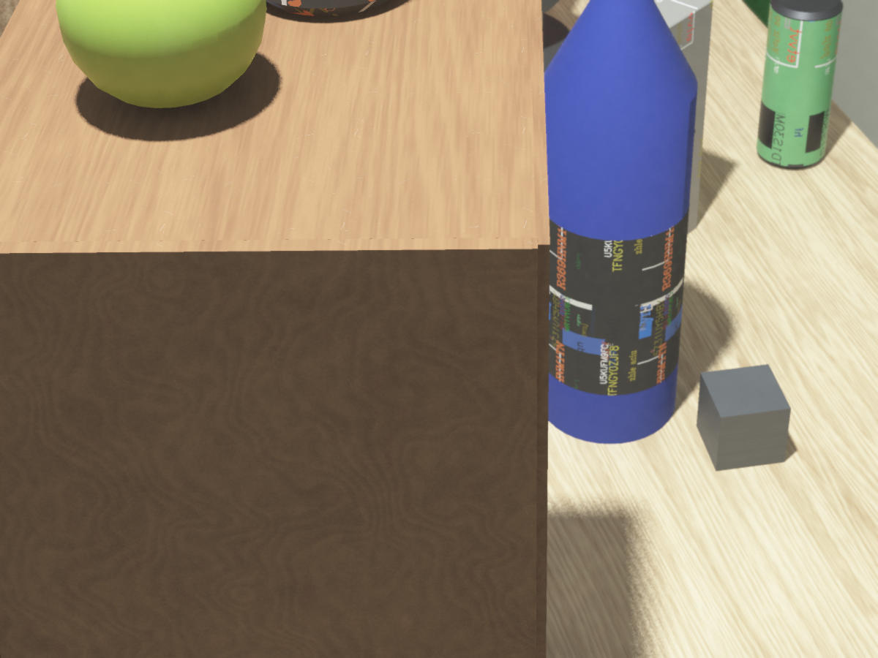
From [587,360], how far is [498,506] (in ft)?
1.579

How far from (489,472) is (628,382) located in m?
0.501

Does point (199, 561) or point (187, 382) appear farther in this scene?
point (199, 561)

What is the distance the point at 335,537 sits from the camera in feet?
1.765

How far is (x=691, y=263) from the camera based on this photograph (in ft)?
3.906

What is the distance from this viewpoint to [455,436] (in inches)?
20.07

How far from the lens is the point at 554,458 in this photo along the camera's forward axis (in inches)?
40.54

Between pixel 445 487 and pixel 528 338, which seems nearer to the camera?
pixel 528 338

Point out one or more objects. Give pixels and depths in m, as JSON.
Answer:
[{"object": "block", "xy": [743, 417], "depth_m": 0.992}]

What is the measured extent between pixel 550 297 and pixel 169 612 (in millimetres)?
477

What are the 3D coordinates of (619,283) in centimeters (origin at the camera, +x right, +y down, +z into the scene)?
(10.5, -2.7, 96.2)

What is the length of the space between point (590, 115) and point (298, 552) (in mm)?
425

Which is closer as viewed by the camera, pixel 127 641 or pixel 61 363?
pixel 61 363

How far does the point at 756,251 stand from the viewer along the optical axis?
1200 mm

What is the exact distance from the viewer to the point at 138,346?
1.614ft

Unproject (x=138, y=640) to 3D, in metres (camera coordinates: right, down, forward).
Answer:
(-0.104, 0.108, 0.571)

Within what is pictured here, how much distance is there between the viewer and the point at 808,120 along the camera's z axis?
1.256 m

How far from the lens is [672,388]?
1.040 m
